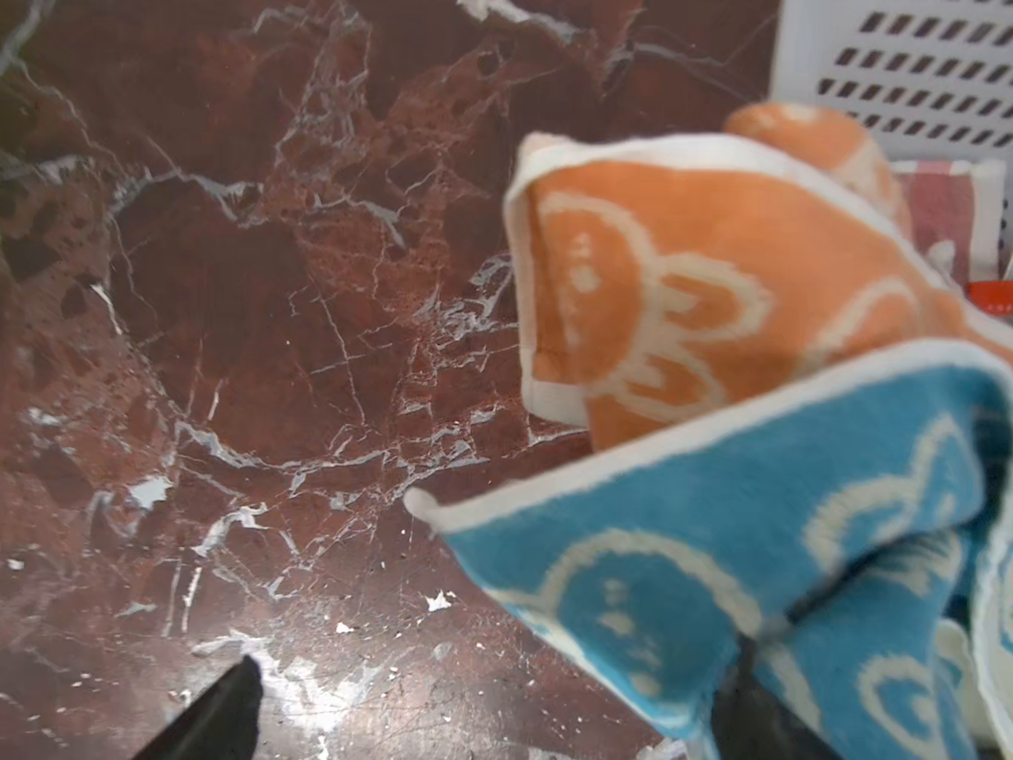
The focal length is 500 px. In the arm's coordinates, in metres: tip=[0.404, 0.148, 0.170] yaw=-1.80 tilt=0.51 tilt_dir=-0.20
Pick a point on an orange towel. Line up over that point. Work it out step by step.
Orange towel: at (710, 277)
Going straight down, the gripper lands at: (480, 523)
Gap right in the picture ~ 0.051 m
Gap up in the picture ~ 0.076 m
Picture right, in the arm's axes = (cos(yaw), sin(yaw)) = (cos(-1.80), sin(-1.80)) = (-0.227, -0.974)
Picture up, in the arm's axes = (-sin(yaw), cos(yaw)) = (0.974, -0.227)
Move = gap right * picture right + gap up * picture up = 0.051 * (-0.227, -0.974) + 0.076 * (0.974, -0.227) = (0.062, -0.067) m
Target = tip + move = (0.404, 0.148) + (0.062, -0.067) = (0.466, 0.081) m
Length of the move = sqrt(0.062**2 + (-0.067)**2) = 0.091 m
Lined up before the move (within 0.02 m)? 0.091 >= 0.02, so no
